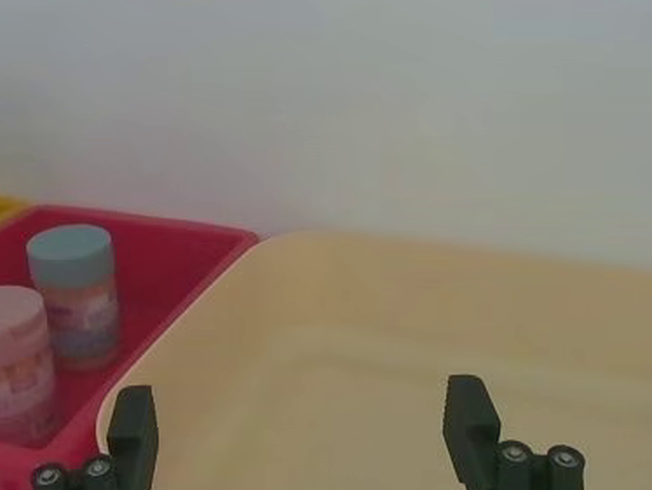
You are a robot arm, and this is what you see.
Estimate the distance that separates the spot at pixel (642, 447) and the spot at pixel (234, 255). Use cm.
24.8
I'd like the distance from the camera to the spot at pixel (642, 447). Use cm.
36.8
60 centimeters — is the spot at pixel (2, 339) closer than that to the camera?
yes
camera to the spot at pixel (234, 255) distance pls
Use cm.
41.5
